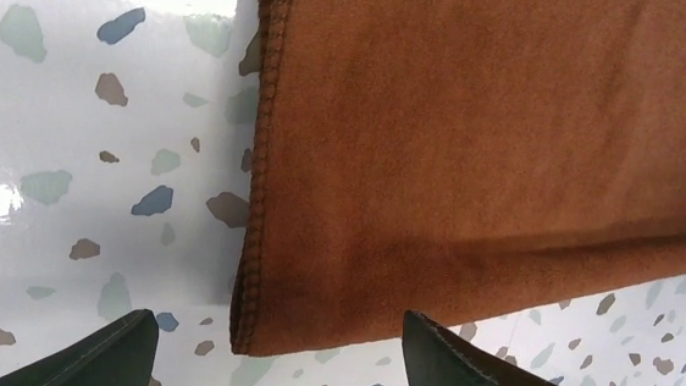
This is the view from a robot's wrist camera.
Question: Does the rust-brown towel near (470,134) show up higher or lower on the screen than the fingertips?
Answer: higher

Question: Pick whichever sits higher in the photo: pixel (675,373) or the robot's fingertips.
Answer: the robot's fingertips

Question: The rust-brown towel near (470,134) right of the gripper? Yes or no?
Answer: yes

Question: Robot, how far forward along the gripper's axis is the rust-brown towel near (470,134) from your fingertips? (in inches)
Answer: 3.3 in

